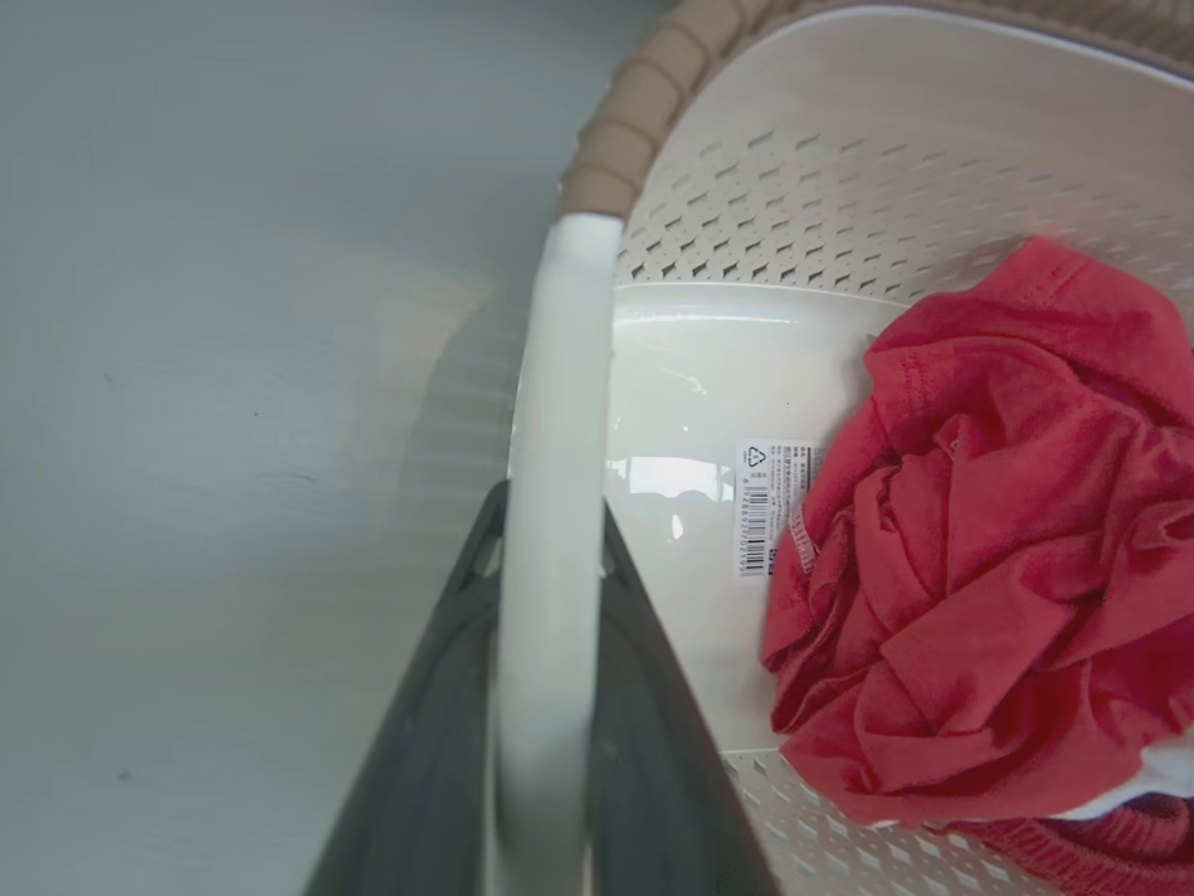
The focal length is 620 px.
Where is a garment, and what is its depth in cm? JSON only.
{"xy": [1065, 517], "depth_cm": 17.1}
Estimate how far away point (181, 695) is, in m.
0.212
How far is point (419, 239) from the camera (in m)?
0.224
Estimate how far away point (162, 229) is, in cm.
20.2
